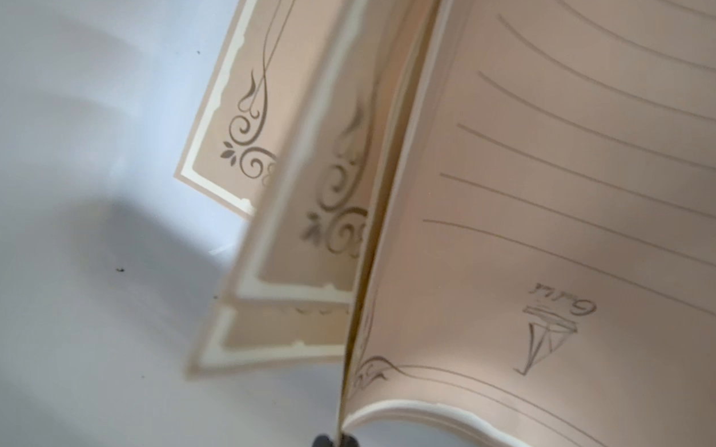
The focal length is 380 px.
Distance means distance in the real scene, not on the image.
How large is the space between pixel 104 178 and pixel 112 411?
0.261ft

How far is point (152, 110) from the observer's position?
0.141 meters

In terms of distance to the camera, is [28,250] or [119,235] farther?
[119,235]

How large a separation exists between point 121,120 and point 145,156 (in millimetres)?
14

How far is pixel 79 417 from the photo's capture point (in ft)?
0.333

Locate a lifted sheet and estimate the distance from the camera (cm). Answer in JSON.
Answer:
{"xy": [656, 183], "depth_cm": 11.8}

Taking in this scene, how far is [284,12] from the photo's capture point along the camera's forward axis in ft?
0.425

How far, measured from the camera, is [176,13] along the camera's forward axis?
0.448 ft

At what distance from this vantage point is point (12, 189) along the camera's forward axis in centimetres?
11.4

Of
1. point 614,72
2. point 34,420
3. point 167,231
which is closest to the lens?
point 34,420

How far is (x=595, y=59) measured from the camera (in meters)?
0.117

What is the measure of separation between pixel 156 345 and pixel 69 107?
3.14 inches

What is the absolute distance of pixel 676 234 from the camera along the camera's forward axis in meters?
0.119

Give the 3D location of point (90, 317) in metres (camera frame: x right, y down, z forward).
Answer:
(-0.093, 0.031, 0.127)

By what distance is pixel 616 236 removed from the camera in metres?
0.122

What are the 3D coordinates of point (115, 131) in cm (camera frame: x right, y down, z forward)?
(-9.0, -3.2, 13.7)

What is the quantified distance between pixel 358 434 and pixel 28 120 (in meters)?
0.145

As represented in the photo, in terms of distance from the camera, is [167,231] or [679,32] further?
[167,231]
